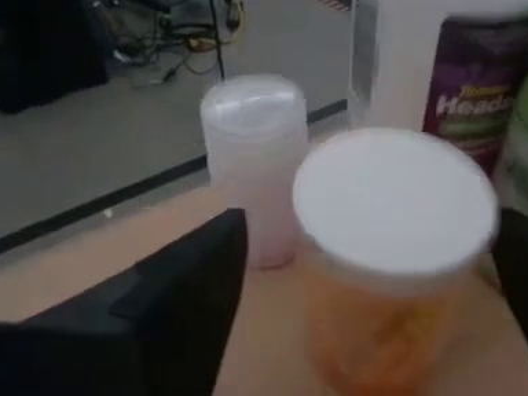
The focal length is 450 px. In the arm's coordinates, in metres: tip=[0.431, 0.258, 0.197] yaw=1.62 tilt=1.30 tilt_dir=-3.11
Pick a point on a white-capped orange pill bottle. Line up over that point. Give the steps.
White-capped orange pill bottle: at (393, 261)
Spot straight below the gripper: (370, 230)
Error right in the image ≈ 0.002 m
Error up in the image ≈ -0.020 m
Image right, in the arm's axes = (cos(yaw), sin(yaw)) = (cos(1.62), sin(1.62)) = (-0.049, 0.999)
Image up, in the arm's axes = (-sin(yaw), cos(yaw)) = (-0.999, -0.049)
Move = error right × image right + error up × image up = 0.002 × (-0.049, 0.999) + (-0.020) × (-0.999, -0.049) = (0.020, 0.003) m
Target = tip + move = (0.431, 0.258) + (0.020, 0.003) = (0.451, 0.261) m
Distance to move = √(0.020² + 0.003²) = 0.02022 m
Lined up already (within 0.02 m)? 0.02022 ≥ 0.02, so no
